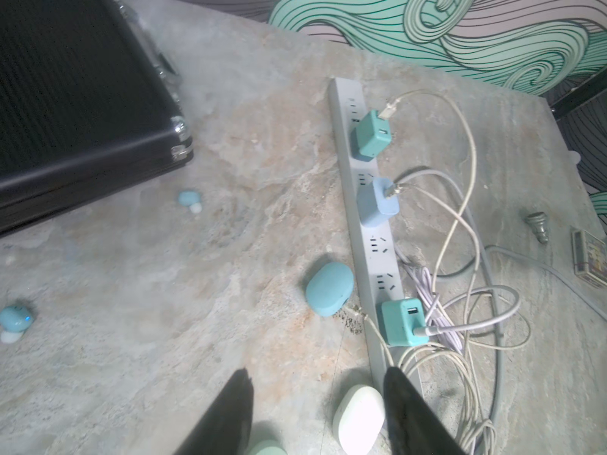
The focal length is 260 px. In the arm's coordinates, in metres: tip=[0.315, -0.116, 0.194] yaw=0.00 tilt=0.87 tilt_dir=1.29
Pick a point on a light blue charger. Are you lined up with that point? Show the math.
Light blue charger: at (376, 201)
Where the gripper would land if lowered straight down: (258, 350)
Gap right in the picture: about 0.110 m
Gap up in the picture: about 0.143 m
Picture right, in the arm's axes = (cos(yaw), sin(yaw)) = (cos(0.00), sin(0.00)) = (1.000, 0.000)
Picture up, in the arm's axes = (-sin(yaw), cos(yaw)) = (0.000, 1.000)
Move = gap right * picture right + gap up * picture up = 0.110 * (1.000, 0.000) + 0.143 * (0.000, 1.000) = (0.110, 0.143) m
Goal = tip + move = (0.315, -0.116) + (0.110, 0.143) = (0.425, 0.027) m
Distance to move = sqrt(0.110^2 + 0.143^2) = 0.180 m
Lined up (within 0.02 m)? 0.180 >= 0.02, so no
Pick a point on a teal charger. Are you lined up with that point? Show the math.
Teal charger: at (371, 135)
Where the gripper would land if lowered straight down: (258, 350)
Gap right in the picture: about 0.107 m
Gap up in the picture: about 0.223 m
Picture right, in the arm's axes = (cos(yaw), sin(yaw)) = (cos(0.00), sin(0.00)) = (1.000, 0.000)
Picture up, in the arm's axes = (-sin(yaw), cos(yaw)) = (0.000, 1.000)
Move = gap right * picture right + gap up * picture up = 0.107 * (1.000, 0.000) + 0.223 * (0.000, 1.000) = (0.107, 0.223) m
Goal = tip + move = (0.315, -0.116) + (0.107, 0.223) = (0.422, 0.107) m
Distance to move = sqrt(0.107^2 + 0.223^2) = 0.247 m
Lined up (within 0.02 m)? 0.247 >= 0.02, so no
